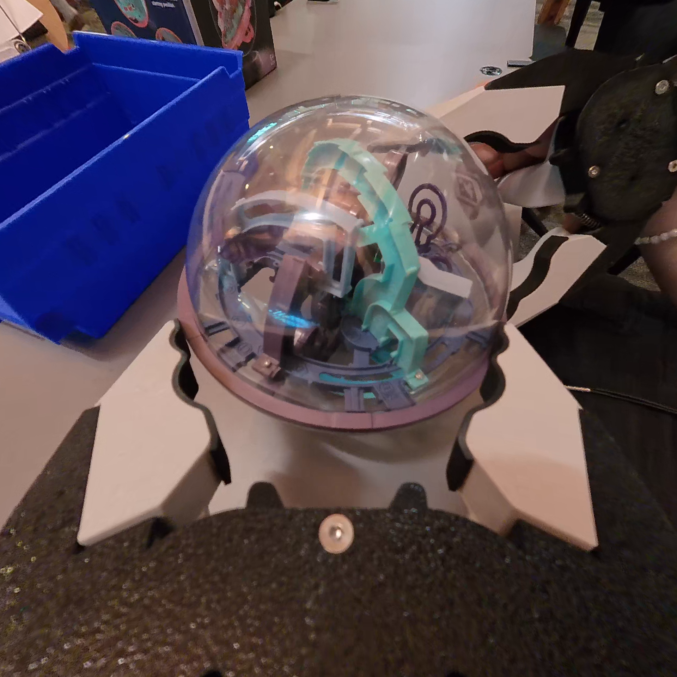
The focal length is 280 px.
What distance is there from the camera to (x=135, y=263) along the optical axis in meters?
0.240

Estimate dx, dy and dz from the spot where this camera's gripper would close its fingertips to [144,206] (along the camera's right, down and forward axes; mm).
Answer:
(-156, -92, 76)

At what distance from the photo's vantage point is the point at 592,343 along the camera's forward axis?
292 millimetres

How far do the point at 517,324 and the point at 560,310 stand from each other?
17.4 centimetres

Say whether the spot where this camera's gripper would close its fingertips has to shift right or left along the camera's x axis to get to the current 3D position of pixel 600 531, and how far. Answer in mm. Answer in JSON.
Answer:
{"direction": "right", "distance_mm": 50}

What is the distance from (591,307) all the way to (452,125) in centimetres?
28.0

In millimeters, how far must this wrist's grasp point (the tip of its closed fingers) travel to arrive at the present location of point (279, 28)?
809

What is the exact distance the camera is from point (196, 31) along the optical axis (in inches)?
14.18

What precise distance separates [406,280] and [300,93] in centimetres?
52.2

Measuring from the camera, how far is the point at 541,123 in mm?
154

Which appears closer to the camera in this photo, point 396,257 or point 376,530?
point 376,530

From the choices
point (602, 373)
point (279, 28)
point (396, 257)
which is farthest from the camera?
point (279, 28)

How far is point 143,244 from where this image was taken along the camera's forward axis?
0.788ft

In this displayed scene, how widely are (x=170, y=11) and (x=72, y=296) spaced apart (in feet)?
1.321

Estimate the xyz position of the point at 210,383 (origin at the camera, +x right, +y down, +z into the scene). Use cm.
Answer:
(-9.7, 3.4, 21.5)

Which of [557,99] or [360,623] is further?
[557,99]

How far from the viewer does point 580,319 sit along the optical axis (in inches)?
12.10

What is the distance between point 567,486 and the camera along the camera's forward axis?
0.061 metres

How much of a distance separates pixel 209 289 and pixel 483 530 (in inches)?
4.36

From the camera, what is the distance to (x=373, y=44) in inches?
21.68

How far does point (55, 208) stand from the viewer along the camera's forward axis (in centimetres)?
17.2

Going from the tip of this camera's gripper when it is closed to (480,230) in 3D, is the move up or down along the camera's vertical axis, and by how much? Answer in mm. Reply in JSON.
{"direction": "up", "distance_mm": 28}

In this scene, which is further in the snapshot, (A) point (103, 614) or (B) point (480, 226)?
(B) point (480, 226)

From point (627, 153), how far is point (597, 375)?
20.4cm

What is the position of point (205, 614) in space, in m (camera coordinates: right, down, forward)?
(-0.019, 0.040, 0.041)

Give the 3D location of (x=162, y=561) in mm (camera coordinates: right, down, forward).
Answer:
(-29, 37, 47)

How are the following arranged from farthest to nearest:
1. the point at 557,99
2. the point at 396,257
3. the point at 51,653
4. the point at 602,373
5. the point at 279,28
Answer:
the point at 279,28 > the point at 602,373 > the point at 557,99 > the point at 396,257 > the point at 51,653
